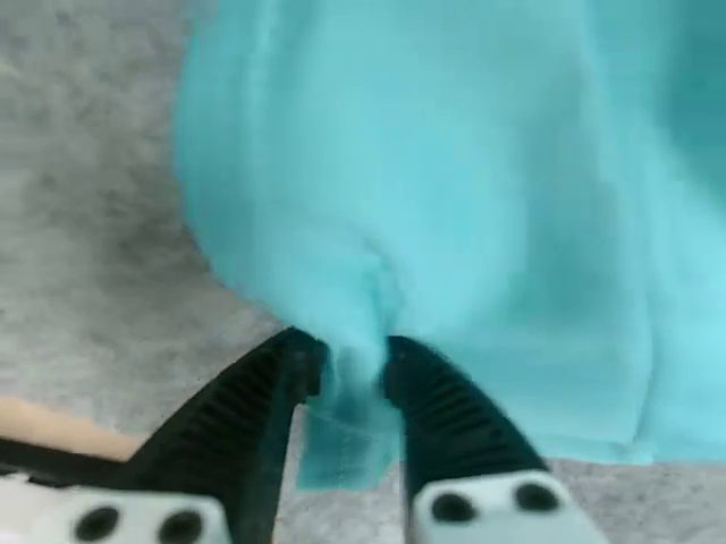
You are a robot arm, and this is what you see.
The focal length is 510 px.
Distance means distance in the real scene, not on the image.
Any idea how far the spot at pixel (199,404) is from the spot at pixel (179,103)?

5.4 cm

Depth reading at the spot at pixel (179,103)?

8.6 cm

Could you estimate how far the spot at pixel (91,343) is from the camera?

11.2 cm

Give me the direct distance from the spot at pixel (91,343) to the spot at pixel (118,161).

4.5 cm

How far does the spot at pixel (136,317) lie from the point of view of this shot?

10.7 cm

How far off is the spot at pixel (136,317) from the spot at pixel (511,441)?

7.7 cm

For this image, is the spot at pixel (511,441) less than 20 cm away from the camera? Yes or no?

yes

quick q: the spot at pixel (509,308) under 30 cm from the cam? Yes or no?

yes

